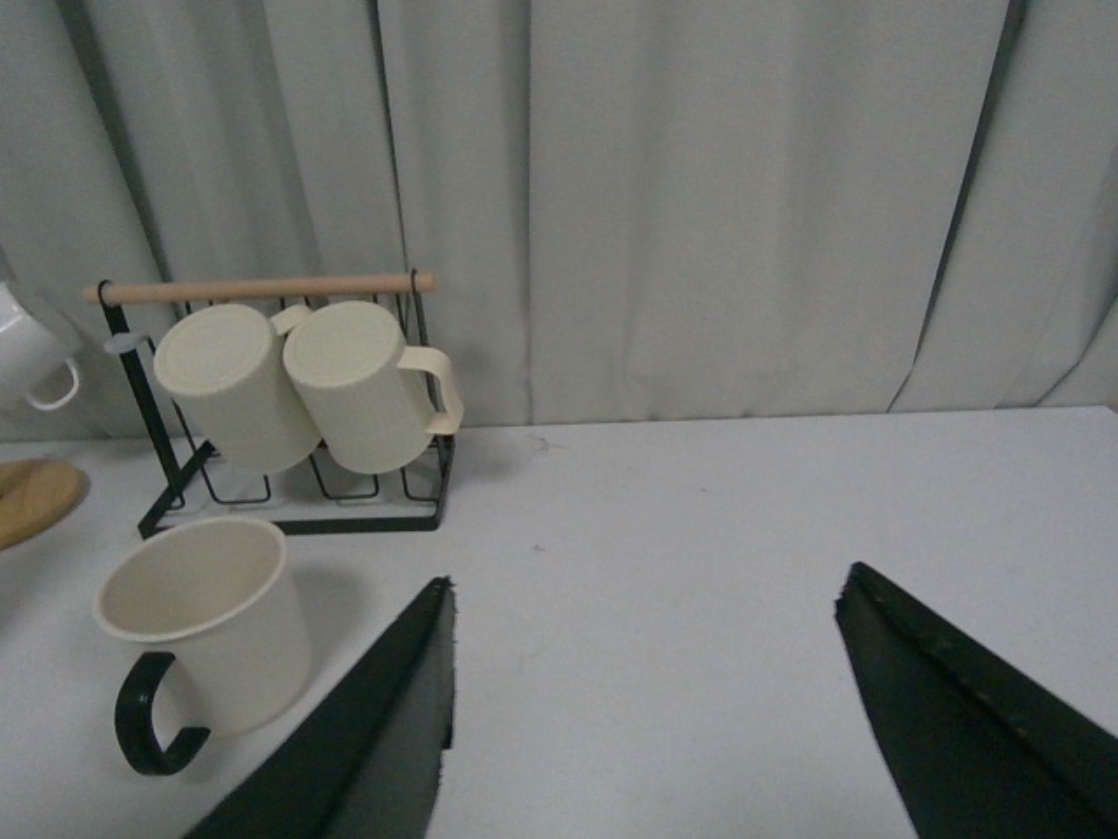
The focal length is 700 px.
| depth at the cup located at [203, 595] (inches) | 16 |
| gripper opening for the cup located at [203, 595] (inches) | 3 |
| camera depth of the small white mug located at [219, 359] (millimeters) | 424 |
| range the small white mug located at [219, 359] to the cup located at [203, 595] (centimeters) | 14 |
